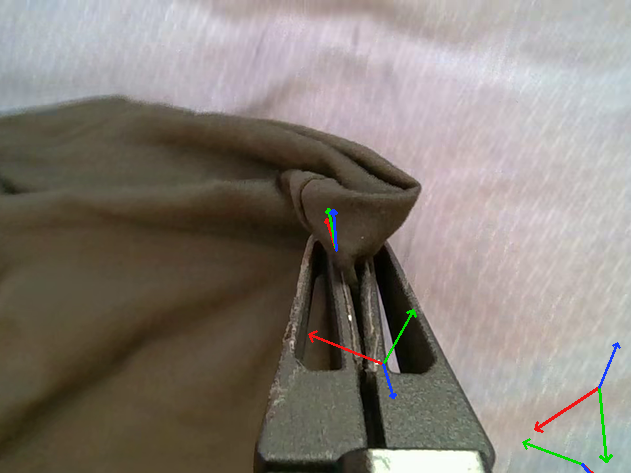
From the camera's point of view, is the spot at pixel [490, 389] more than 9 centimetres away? yes
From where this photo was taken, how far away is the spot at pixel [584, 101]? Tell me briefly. Roughly 20.1 centimetres from the viewpoint.
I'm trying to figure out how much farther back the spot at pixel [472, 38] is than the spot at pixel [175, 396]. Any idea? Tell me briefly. Estimated 3.3 centimetres.
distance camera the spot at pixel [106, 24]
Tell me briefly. Roughly 23.6 centimetres from the viewpoint.
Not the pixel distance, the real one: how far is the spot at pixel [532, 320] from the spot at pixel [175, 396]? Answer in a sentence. It comes to 16.2 centimetres.
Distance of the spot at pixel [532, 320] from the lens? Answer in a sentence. The depth is 19.4 centimetres.
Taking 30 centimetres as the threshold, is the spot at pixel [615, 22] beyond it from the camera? no
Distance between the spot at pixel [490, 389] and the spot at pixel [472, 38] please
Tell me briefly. Somewhere around 16.9 centimetres.
